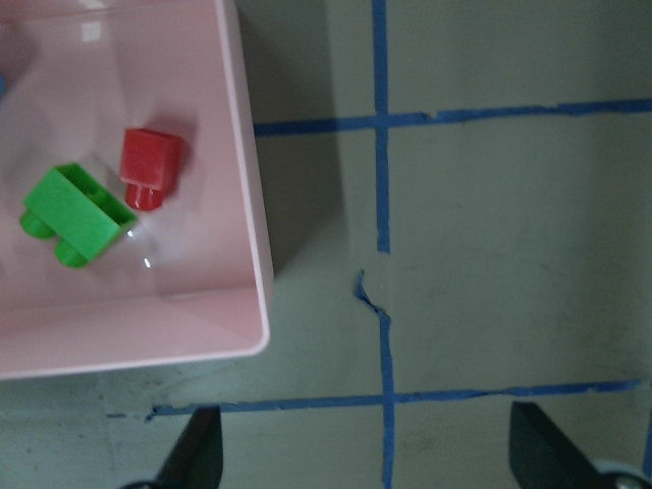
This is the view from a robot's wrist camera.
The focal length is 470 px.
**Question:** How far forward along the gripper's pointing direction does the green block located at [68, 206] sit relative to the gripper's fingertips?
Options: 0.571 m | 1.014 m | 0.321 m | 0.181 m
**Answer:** 0.181 m

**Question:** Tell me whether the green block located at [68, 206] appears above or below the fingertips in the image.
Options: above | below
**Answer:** above

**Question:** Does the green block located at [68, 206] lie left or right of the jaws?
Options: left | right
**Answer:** left

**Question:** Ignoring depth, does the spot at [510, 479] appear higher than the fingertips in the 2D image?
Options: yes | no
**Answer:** no

